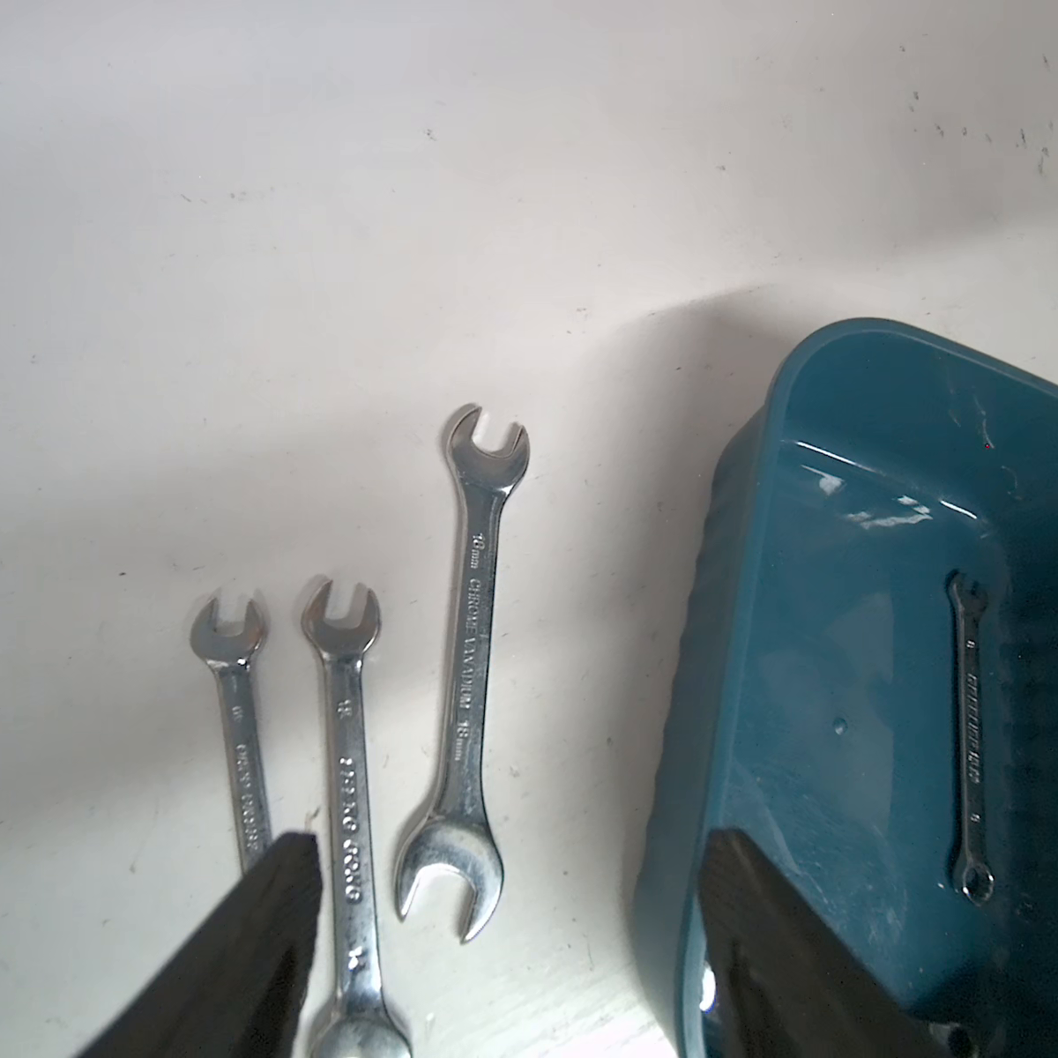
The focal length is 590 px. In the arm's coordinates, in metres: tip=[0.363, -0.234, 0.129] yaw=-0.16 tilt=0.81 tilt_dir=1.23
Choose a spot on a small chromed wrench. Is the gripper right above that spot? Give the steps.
Small chromed wrench: at (450, 846)
Spot straight below the gripper: (454, 789)
Error right in the image ≈ -0.001 m
Error up in the image ≈ -0.016 m
Image right, in the arm's axes = (cos(yaw), sin(yaw)) = (cos(-0.16), sin(-0.16)) = (0.987, -0.159)
Image up, in the arm's axes = (-sin(yaw), cos(yaw)) = (0.159, 0.987)
Move = error right * image right + error up * image up = -0.001 * (0.987, -0.159) + (-0.016) * (0.159, 0.987) = (-0.004, -0.016) m
New position = tip + move = (0.363, -0.234) + (-0.004, -0.016) = (0.359, -0.250) m
Distance to move = sqrt((-0.004)^2 + (-0.016)^2) = 0.016 m
Lined up (within 0.02 m)? 0.016 < 0.02, so yes
